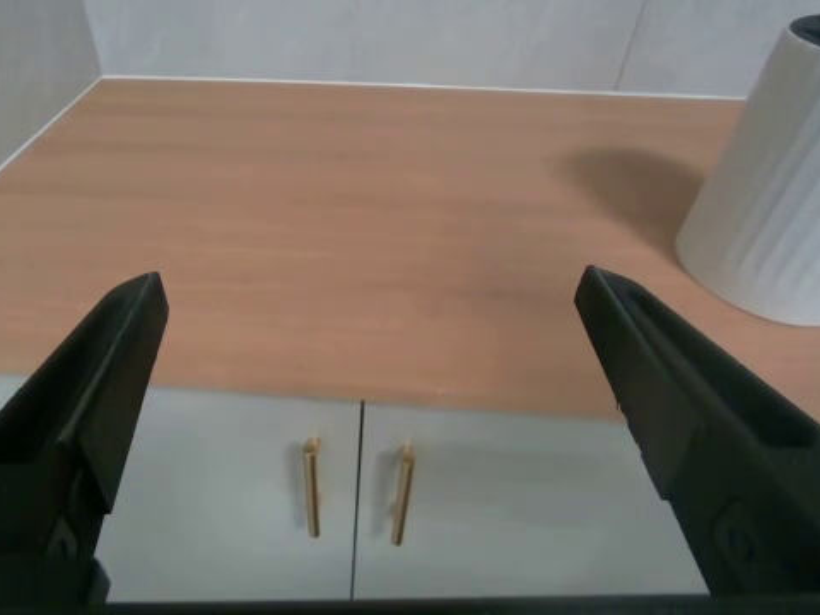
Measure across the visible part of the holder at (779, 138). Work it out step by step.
Real size ≈ 21.5 cm
Edges: (779, 36), (779, 322)
Size in the image = 322 − 36 = 286 px
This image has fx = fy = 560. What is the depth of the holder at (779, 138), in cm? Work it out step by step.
Distance from the camera = focal length × real size / size in the image = 560 × 21.5 / 286 = 42.1 cm
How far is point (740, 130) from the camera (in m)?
0.445
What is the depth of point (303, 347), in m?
0.410
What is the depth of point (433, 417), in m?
0.387
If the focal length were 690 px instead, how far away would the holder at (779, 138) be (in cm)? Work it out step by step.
Distance from the camera = focal length × real size / size in the image = 690 × 21.5 / 286 = 51.9 cm
